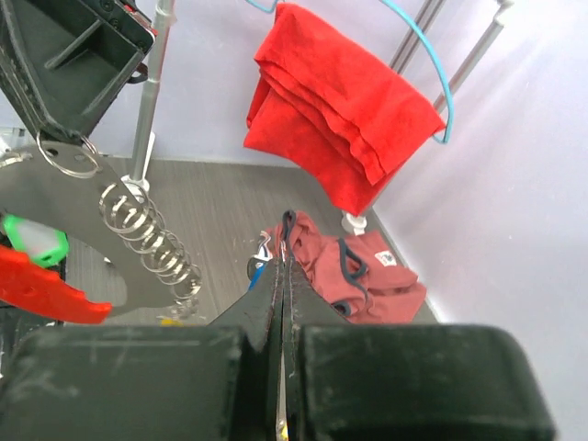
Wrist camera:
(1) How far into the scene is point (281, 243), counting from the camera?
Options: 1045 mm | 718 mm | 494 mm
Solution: 718 mm
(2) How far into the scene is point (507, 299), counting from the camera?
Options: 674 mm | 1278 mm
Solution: 674 mm
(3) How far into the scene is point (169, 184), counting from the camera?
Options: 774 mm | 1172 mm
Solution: 774 mm
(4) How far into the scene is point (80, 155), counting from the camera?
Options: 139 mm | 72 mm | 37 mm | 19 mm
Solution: 139 mm
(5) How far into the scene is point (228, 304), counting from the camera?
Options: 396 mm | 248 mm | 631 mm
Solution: 631 mm
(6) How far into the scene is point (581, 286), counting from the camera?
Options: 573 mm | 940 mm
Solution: 573 mm
